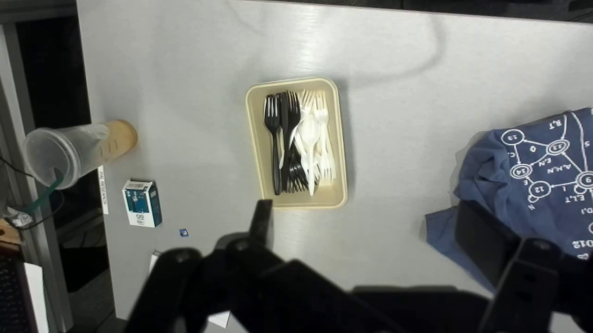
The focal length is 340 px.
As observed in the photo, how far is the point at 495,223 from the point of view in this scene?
0.431ft

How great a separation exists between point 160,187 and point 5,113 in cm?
34.8

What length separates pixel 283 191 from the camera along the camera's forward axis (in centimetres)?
63.2

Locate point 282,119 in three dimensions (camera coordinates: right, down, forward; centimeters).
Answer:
(-2.6, -8.4, 58.7)

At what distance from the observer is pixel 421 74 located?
1.730 ft

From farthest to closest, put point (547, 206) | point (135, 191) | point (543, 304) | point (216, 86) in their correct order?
1. point (135, 191)
2. point (216, 86)
3. point (547, 206)
4. point (543, 304)

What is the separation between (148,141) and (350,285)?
0.502 m

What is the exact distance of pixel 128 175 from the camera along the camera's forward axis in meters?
0.732

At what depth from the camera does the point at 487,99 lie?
0.517m

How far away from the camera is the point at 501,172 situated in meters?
0.490

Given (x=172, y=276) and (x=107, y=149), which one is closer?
(x=172, y=276)

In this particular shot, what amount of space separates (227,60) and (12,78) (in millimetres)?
452

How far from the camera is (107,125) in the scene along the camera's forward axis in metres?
0.651

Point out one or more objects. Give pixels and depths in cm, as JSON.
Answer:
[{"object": "shirt", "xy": [491, 184], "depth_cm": 50.9}]

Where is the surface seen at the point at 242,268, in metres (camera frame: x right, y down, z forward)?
(-0.017, 0.031, 0.105)

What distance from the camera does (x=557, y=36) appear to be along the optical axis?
18.48 inches

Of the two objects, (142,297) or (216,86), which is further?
(216,86)

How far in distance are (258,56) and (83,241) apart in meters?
1.583
